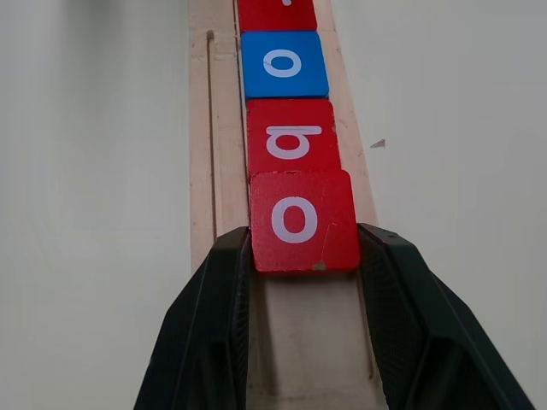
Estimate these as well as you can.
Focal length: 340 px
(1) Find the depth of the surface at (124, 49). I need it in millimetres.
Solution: 149 mm
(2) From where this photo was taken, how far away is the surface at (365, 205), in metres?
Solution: 0.116 m
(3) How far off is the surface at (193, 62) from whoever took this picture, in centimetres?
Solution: 12.9 cm
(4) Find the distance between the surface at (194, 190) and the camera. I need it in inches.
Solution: 4.4 in
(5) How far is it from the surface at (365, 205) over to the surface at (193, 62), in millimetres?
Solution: 83 mm
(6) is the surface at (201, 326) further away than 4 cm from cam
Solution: yep
